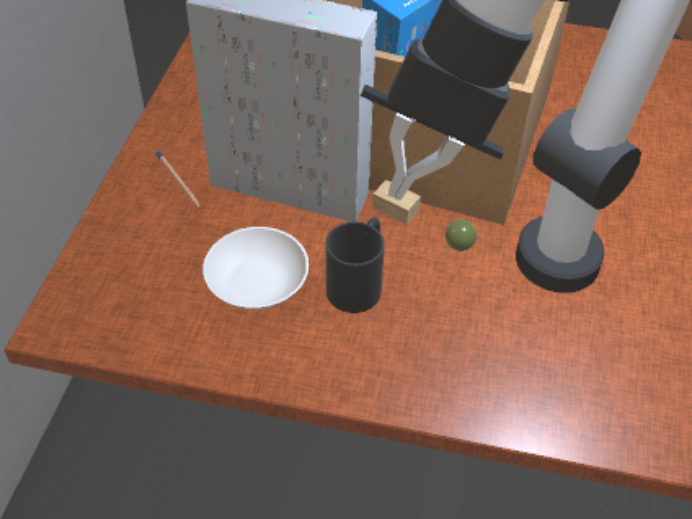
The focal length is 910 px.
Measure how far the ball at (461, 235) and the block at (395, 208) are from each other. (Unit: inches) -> I'd say 3.9 inches.
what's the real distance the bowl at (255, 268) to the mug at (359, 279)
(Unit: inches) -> Around 6.0 inches, point to point.
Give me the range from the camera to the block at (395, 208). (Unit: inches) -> That's 45.8 inches.
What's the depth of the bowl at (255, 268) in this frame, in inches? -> Around 44.0 inches.
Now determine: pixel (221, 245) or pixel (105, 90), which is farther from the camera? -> Probably pixel (105, 90).
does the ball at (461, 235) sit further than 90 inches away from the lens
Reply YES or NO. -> NO
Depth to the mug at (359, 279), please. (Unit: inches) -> The mug at (359, 279) sits about 40.7 inches away.
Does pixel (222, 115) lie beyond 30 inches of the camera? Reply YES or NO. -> YES
